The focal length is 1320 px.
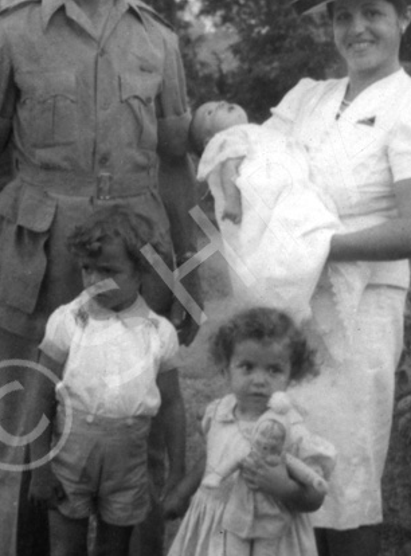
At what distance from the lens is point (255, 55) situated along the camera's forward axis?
17527mm

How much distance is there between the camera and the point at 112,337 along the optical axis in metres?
3.63

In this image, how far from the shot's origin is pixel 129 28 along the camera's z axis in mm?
4030

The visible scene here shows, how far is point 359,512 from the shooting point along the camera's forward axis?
152 inches

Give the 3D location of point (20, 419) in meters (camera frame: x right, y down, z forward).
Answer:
(-0.58, 0.45, 4.14)

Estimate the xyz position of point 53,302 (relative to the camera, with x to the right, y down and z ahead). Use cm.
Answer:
(-46, 8, 400)

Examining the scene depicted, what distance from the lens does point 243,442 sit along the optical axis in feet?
11.1

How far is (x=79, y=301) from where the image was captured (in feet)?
12.1

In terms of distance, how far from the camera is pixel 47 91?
3881 millimetres

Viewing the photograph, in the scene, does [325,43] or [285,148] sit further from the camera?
[325,43]

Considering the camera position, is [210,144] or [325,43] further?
[325,43]

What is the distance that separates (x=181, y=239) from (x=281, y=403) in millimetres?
1024

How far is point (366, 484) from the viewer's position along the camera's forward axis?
386cm

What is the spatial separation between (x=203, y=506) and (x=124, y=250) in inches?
28.5

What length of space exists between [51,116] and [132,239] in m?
0.53

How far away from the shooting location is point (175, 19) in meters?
17.7

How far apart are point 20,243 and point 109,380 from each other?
0.60 m

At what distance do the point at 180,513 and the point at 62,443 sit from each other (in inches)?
15.5

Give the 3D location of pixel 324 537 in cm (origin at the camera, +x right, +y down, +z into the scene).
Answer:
(36, 80, 404)

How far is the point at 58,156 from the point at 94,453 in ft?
2.95
